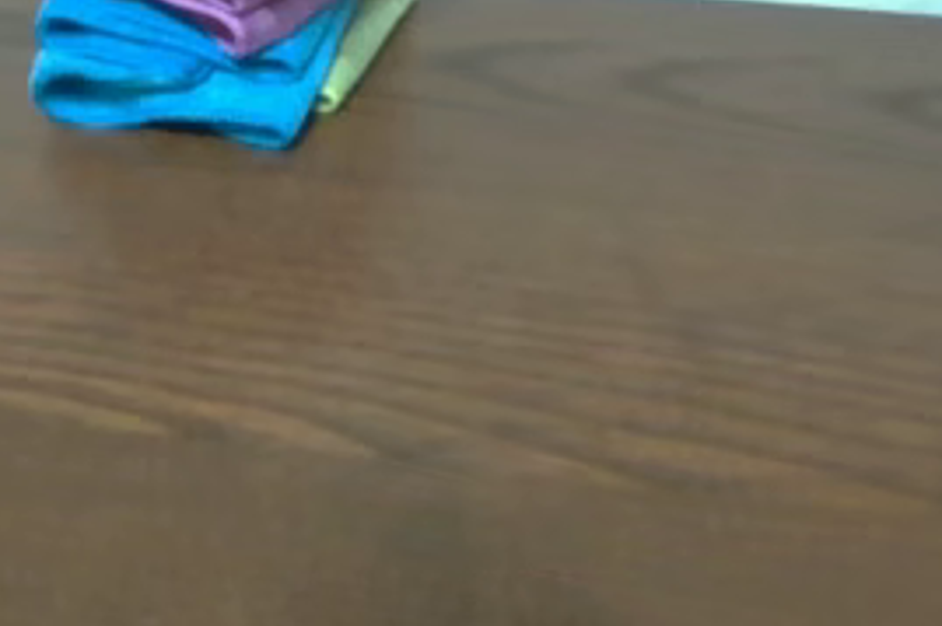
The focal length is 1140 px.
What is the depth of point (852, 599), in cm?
29.5
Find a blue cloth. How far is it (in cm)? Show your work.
Pixel: (134, 71)
Opposite edges: (41, 50), (327, 67)
Apparent size = √((327 - 41)² + (67 - 50)²) = 287 px
Actual size ≈ 11.5 cm
Depth = focal length · actual size / apparent size = 1140 · 11.5 / 287 = 45.7 cm
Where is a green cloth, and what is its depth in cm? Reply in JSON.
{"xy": [390, 1], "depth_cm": 54.9}
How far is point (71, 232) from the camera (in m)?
0.414
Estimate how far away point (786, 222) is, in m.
0.429
